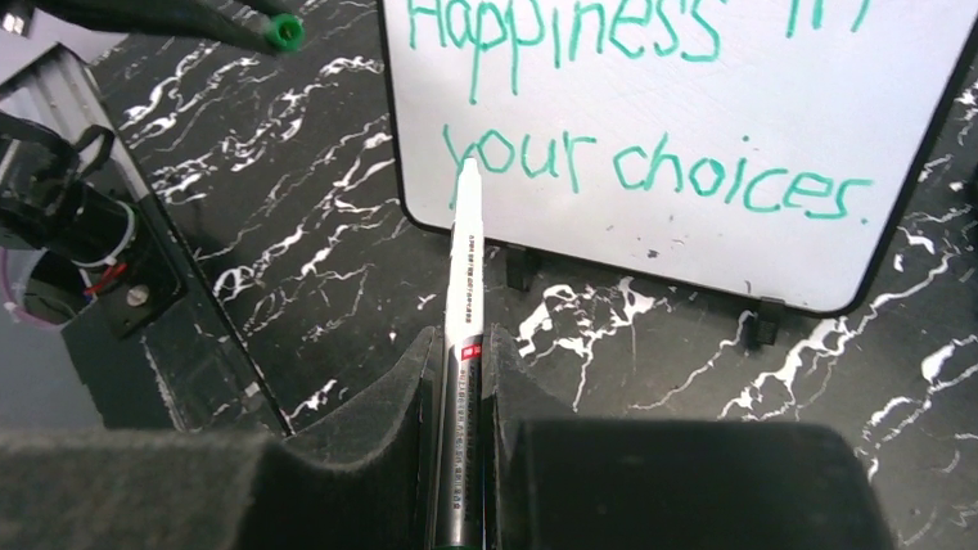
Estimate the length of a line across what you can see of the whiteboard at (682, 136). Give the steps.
Real size ≈ 29.0 cm
Opposite edges: (396, 136), (924, 136)
Apparent size = 924 - 396 = 528 px
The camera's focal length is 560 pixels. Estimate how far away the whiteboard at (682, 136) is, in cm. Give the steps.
Depth = focal length * real size / apparent size = 560 * 29.0 / 528 = 30.8 cm
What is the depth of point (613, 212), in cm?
33.9
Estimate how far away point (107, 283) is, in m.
0.481
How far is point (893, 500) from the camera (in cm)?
30.0
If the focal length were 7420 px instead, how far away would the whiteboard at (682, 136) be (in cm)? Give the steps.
Depth = focal length * real size / apparent size = 7420 * 29.0 / 528 = 407.5 cm
